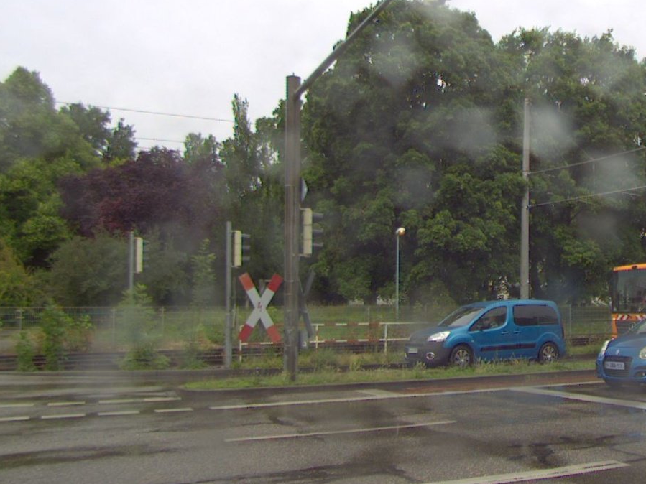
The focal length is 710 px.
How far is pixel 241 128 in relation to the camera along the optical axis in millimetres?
37482

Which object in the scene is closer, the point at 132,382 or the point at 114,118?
the point at 132,382

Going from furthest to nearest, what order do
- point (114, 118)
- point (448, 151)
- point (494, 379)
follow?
point (114, 118) → point (448, 151) → point (494, 379)

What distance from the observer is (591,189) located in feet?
119

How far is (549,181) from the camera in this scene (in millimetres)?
36790

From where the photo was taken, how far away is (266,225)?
37159 millimetres

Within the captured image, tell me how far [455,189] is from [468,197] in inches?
28.2

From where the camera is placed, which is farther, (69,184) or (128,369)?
(69,184)

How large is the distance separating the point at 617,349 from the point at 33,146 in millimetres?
50185

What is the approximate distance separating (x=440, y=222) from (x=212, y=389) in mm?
20477

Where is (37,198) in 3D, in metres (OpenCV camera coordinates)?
(-17.61, -2.53, 48.79)

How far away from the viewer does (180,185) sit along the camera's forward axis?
38.8 meters

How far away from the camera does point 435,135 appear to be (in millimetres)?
35104

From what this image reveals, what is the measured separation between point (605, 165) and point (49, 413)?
98.3 feet

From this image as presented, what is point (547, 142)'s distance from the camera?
36732 mm

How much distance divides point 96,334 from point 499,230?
18.3 m

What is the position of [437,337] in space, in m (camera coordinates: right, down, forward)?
(2.76, 2.21, 16.86)

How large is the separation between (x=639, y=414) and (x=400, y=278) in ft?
75.9

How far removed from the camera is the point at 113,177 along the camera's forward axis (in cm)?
4128

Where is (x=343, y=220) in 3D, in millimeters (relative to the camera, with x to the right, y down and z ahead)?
(1165, -1059, 36299)

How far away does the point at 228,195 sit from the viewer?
120ft

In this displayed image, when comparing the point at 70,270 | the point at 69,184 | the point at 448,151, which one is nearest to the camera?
the point at 70,270

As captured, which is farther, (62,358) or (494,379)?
(62,358)
